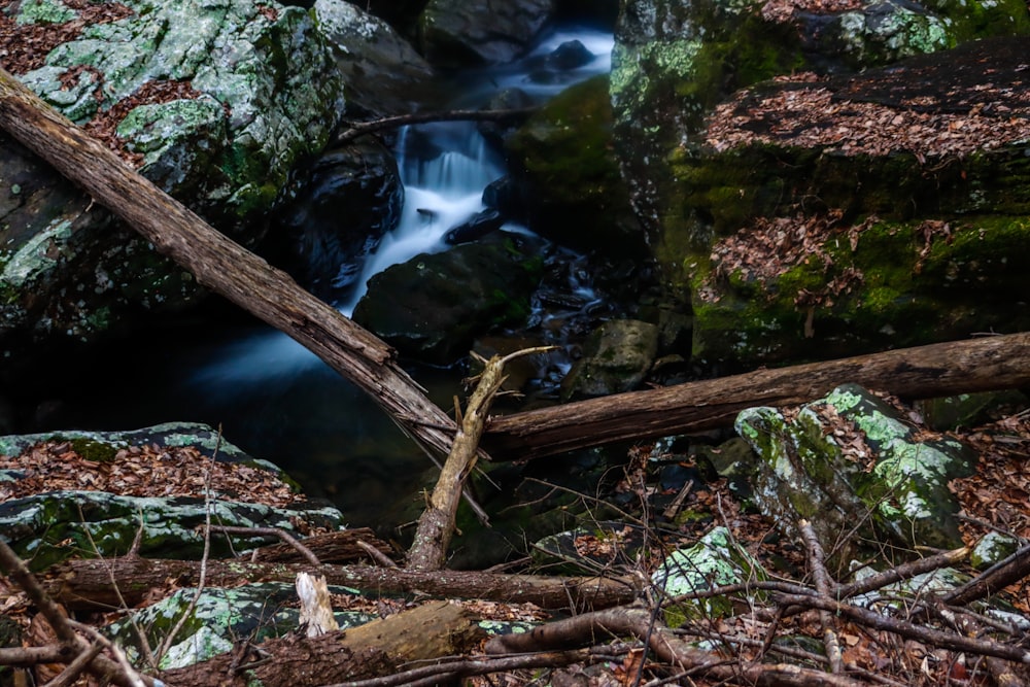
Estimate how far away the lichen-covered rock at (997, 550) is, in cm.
412.5
